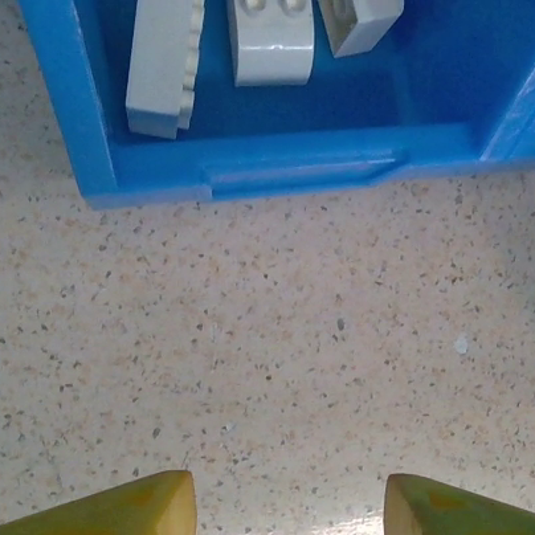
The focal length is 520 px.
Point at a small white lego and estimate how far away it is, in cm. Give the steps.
Position in the image: (272, 27)
Opposite edges: (231, 40), (314, 40)
Size in pixels = 314 − 231 = 83 px
Actual size ≈ 3.4 cm
Depth = focal length × actual size ÷ size in pixels = 520 × 3.4 ÷ 83 = 21.3 cm
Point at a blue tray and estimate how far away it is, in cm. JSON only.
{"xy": [465, 90], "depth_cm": 18.8}
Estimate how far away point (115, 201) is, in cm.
17.6
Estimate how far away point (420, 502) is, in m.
0.076
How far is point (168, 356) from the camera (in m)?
0.222
